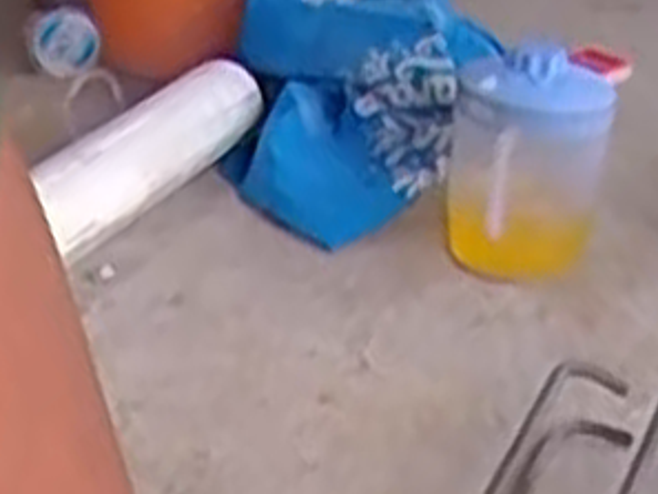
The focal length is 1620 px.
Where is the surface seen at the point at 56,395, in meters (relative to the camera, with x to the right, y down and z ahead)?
(-0.048, 0.026, 0.289)

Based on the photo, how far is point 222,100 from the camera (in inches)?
63.01

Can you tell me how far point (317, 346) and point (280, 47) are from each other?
469 millimetres

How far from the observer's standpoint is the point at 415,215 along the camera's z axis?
1.443 m

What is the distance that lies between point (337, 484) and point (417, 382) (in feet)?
0.552

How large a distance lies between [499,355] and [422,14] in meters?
0.526

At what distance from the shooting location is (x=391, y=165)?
1.525 meters

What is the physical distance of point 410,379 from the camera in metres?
1.190

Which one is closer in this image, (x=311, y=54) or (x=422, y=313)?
(x=422, y=313)

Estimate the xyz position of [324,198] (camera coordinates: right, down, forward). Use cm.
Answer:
(-0.4, -4.3, 142.8)

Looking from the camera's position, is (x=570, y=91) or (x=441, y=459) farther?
(x=570, y=91)

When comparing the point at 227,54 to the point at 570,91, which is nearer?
the point at 570,91

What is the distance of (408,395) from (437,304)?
0.536 feet

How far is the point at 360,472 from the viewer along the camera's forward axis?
1.051 metres

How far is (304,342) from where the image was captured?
1.230 m

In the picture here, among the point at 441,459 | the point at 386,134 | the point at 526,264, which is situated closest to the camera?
the point at 441,459

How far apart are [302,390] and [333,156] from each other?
1.244 feet

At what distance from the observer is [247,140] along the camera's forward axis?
5.012 feet

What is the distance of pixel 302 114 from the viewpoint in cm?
155.3

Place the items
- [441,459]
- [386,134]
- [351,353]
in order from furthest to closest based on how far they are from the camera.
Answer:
[386,134], [351,353], [441,459]

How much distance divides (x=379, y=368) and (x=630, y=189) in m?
0.560

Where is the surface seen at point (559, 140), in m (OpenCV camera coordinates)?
(0.195, -0.090, 1.361)

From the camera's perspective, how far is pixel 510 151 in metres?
1.300
